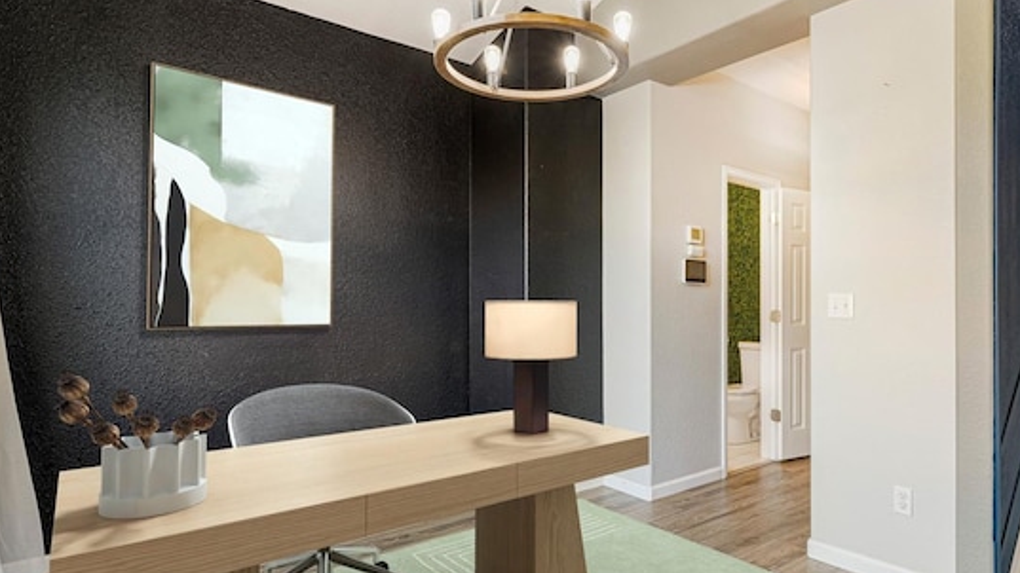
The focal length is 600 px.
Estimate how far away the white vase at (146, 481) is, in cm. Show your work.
Edge pixels: (100, 476), (206, 476)
Actual span ≈ 22.0 cm
Apparent span = 206 − 100 = 106 px
Distance = focal length × actual span / apparent span = 600 × 22.0 / 106 = 124.5 cm
